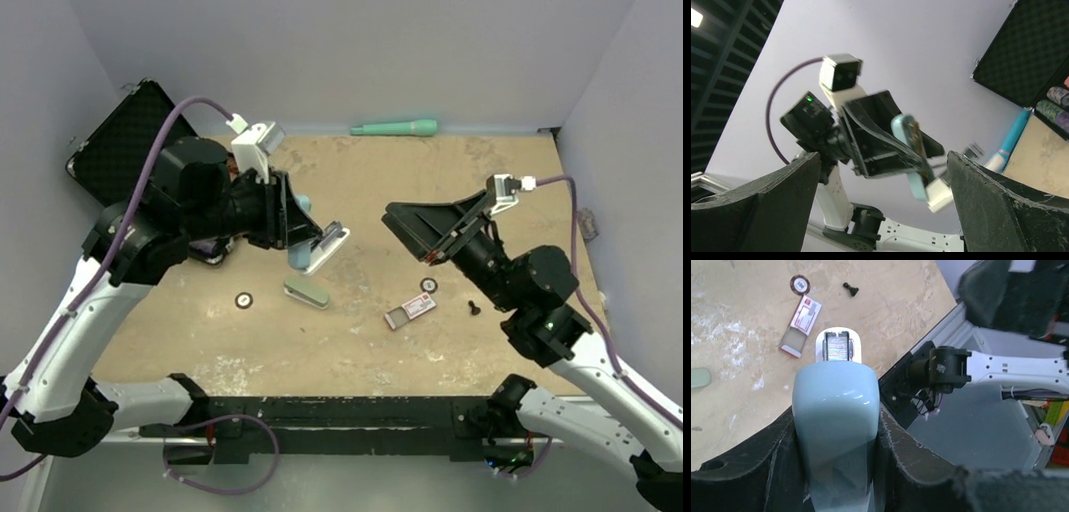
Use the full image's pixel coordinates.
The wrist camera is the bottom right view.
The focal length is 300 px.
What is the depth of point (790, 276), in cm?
55.2
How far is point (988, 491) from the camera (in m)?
0.03
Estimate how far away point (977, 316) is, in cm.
21.4
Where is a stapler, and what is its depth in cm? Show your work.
Pixel: (836, 401)
Opposite edges: (794, 423), (877, 423)
Size in the image = 877 − 794 = 83 px
Physical size ≈ 2.7 cm
Depth = focal length × physical size / size in the image = 300 × 2.7 / 83 = 9.8 cm
